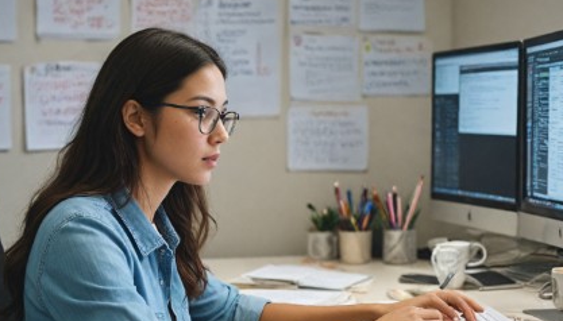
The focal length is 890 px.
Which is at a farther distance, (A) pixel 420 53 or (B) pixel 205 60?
(A) pixel 420 53

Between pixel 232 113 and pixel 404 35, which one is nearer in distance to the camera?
pixel 232 113

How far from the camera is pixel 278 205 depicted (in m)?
2.99

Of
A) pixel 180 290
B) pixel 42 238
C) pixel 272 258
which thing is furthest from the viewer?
pixel 272 258

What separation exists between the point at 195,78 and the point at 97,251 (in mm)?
371

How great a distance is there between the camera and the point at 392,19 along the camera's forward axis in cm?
300

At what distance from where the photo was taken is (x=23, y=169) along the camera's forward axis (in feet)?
9.61

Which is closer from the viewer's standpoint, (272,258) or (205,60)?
(205,60)

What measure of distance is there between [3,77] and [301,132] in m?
0.98

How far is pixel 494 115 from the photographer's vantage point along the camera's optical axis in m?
2.24

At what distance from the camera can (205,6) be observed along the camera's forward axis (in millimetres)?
2915

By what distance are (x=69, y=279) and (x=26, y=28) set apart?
5.82ft

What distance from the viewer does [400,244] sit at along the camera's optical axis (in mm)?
2583

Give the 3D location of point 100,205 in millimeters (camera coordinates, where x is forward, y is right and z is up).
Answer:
(1413, -286, -71)

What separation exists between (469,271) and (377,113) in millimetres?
885

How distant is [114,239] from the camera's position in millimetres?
1358

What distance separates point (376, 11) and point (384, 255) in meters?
0.86

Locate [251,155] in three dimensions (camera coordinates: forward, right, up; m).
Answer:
(2.96, -0.10, 0.02)

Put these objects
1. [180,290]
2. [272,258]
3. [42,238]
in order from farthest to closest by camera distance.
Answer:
[272,258]
[180,290]
[42,238]

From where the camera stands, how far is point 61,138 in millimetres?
2924

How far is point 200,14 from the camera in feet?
9.56

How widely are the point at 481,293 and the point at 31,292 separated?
109 cm

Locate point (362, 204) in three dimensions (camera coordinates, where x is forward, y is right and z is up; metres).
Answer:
(2.71, 0.25, -0.13)
